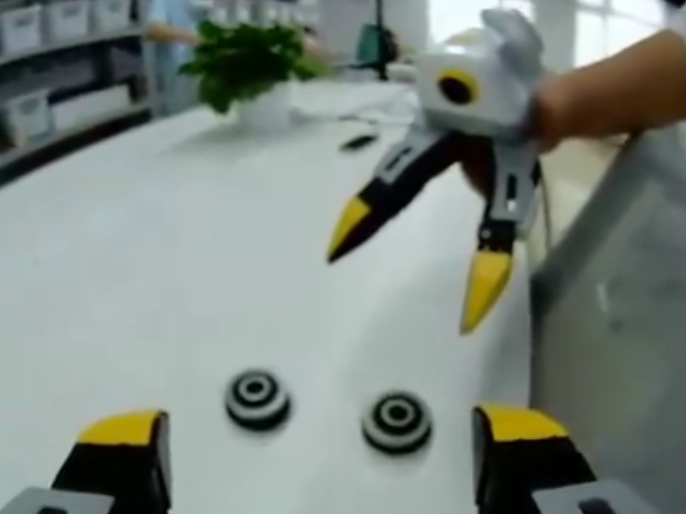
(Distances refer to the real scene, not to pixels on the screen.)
line length the spot at (240,389) to the spot at (113,91) - 269.8 centimetres
farther one between the spot at (240,389) and the spot at (103,54) - The spot at (103,54)
the spot at (113,91) behind the spot at (398,230) (depth) - 160.6 centimetres
depth reading for the spot at (454,367) - 26.5 centimetres
nearest pick (the spot at (221,238), the spot at (96,89)) - The spot at (221,238)
